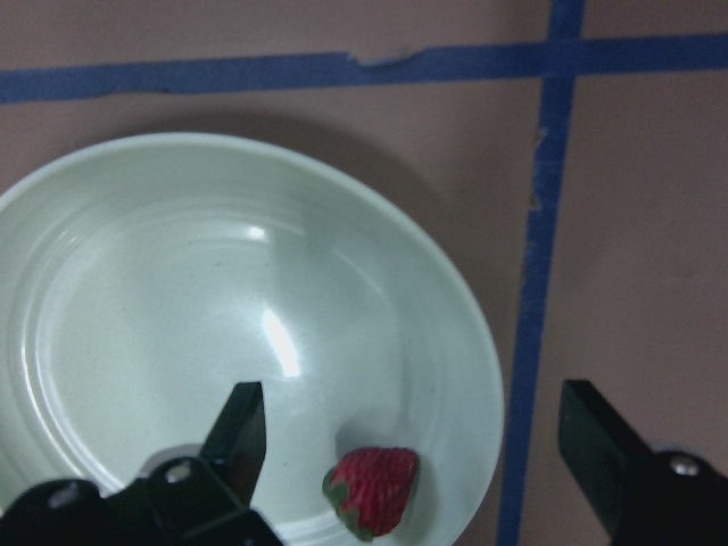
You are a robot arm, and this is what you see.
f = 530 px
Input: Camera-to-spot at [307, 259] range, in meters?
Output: 0.18 m, roughly.
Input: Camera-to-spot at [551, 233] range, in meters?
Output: 0.18 m, roughly.
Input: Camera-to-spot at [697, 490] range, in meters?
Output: 0.09 m, roughly.
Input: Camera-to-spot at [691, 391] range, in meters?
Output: 0.20 m, roughly.
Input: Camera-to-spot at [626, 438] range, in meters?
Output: 0.11 m, roughly.
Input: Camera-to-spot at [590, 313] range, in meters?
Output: 0.19 m, roughly.
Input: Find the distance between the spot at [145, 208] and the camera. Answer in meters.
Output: Estimated at 0.17 m.
